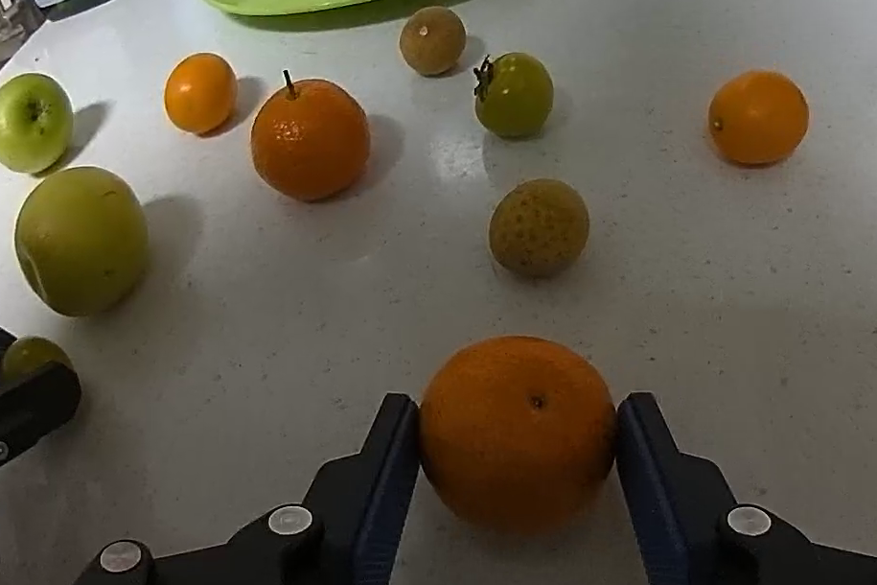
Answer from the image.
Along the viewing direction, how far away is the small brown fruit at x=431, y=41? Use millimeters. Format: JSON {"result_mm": 223}
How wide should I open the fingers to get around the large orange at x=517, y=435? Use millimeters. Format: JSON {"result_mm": 37}
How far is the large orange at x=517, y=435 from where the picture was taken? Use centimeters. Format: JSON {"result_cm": 10.3}
